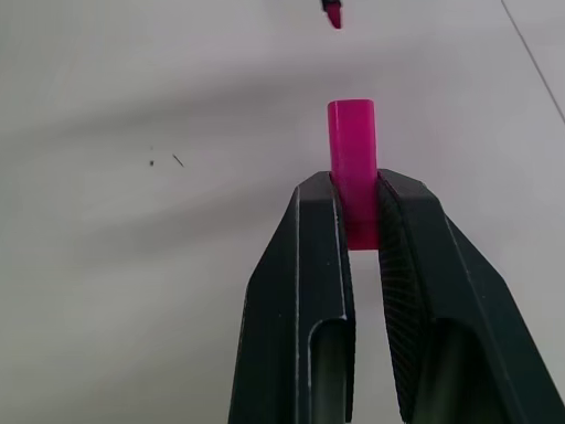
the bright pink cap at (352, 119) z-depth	94 mm
